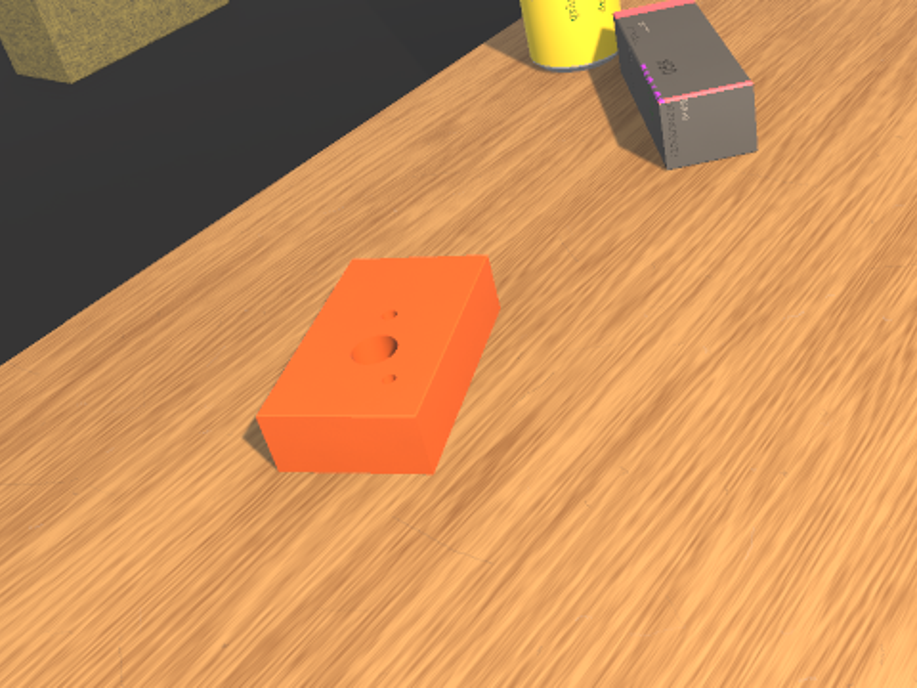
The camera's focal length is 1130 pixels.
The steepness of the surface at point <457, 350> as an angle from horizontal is 89°.
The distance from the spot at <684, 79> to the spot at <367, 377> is 216 millimeters.
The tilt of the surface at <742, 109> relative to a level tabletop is 90°.
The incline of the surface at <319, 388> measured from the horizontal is 0°.
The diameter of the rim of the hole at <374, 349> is 16 millimeters.
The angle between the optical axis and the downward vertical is 55°.
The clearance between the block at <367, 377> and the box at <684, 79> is 116 millimeters.
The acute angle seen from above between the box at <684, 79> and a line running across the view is 87°.
